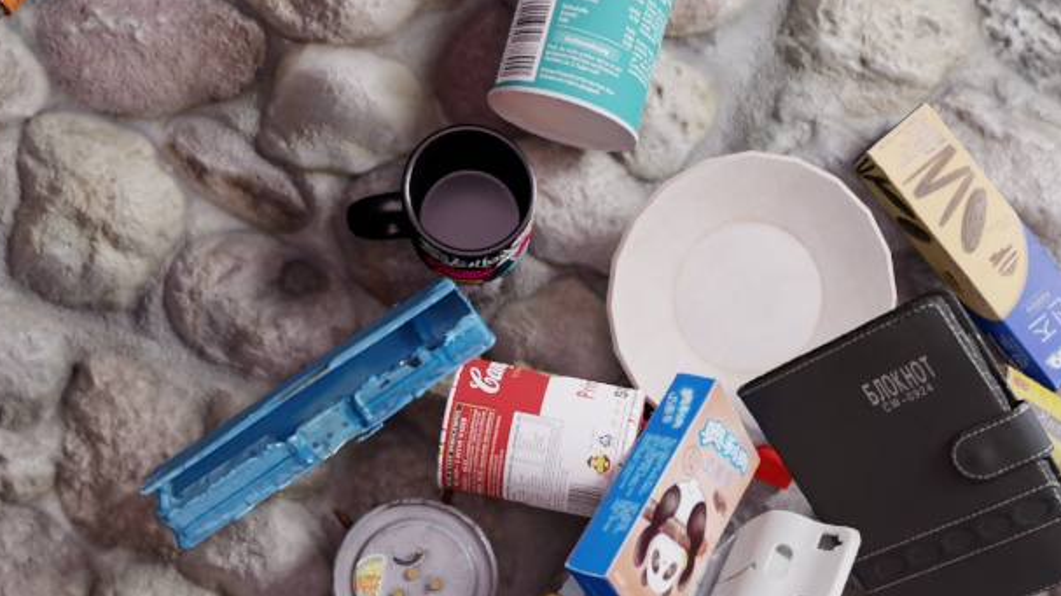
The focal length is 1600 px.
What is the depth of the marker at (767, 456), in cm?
107.0
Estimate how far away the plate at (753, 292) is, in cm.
104.9
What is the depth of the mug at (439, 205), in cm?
101.7
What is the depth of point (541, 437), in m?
0.977
